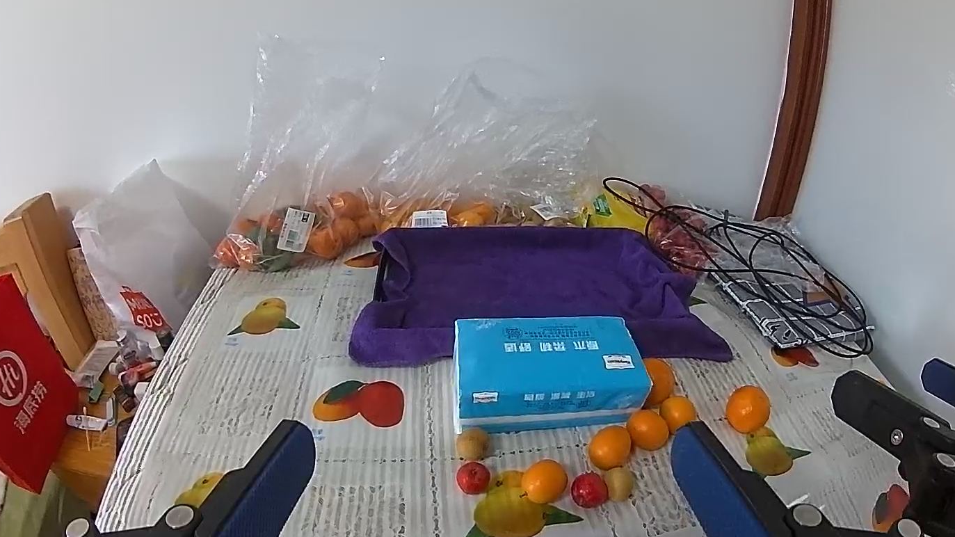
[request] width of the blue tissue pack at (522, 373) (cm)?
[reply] about 9.3 centimeters
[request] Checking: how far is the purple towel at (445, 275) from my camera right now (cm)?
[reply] about 51.8 centimeters
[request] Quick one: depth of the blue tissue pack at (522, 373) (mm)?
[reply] about 318 millimeters
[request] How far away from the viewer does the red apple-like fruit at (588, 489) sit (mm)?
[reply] about 280 millimeters
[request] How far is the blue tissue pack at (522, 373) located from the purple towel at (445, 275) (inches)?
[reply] about 9.1 inches
